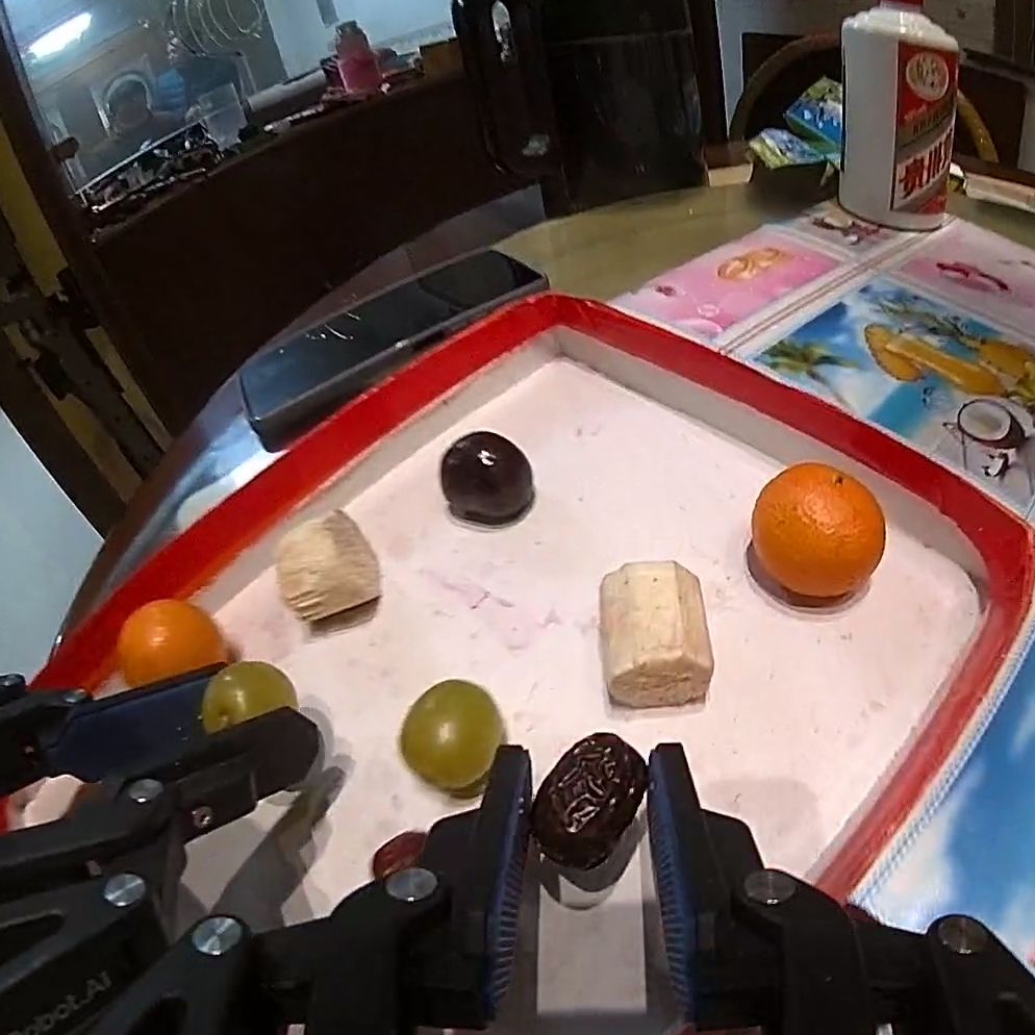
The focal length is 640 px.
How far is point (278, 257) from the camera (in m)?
0.943
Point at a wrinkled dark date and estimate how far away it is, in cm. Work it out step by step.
Location: (588, 800)
Opposite edges: (550, 858), (626, 744)
Apparent size = √((626 − 550)² + (858 − 744)²) = 137 px
Actual size ≈ 2.6 cm
Distance = focal length × actual size / apparent size = 640 × 2.6 / 137 = 12.1 cm
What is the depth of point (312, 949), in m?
0.070
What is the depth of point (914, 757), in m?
0.130
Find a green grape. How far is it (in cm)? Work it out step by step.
Location: (455, 729)
Opposite edges: (427, 781), (477, 686)
Apparent size = √((477 − 427)² + (781 − 686)²) = 107 px
Actual size ≈ 2.5 cm
Distance = focal length × actual size / apparent size = 640 × 2.5 / 107 = 15.0 cm
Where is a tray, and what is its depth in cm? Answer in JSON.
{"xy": [831, 715], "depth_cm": 15.1}
